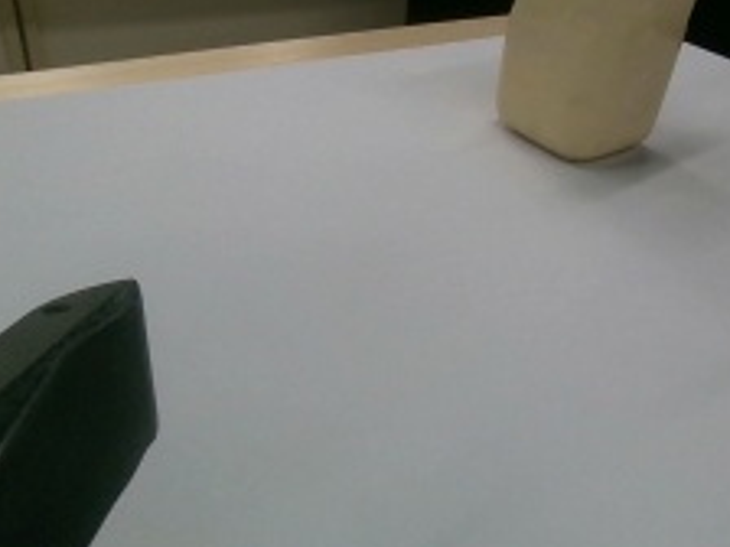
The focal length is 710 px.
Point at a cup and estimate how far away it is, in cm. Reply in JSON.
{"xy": [591, 47], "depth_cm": 38.0}
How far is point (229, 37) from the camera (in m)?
1.62
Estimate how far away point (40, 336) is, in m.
0.07
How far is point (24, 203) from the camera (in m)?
0.32
